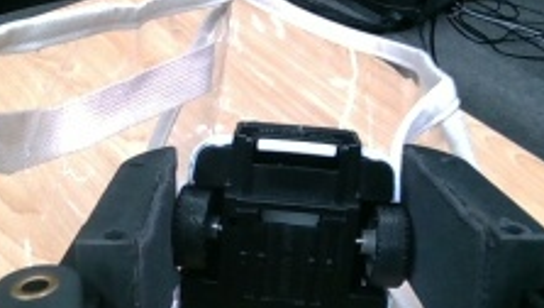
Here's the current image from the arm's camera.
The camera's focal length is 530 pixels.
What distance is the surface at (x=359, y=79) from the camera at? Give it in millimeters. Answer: Around 492 millimeters.
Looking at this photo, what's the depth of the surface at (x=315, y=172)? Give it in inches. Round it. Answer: Around 4 inches.
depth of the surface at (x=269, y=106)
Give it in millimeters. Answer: Around 451 millimeters.
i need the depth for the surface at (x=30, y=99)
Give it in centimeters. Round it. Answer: Around 43 centimeters.
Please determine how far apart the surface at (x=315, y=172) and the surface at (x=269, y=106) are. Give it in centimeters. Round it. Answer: Around 36 centimeters.
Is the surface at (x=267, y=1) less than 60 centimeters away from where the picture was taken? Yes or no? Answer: Yes.
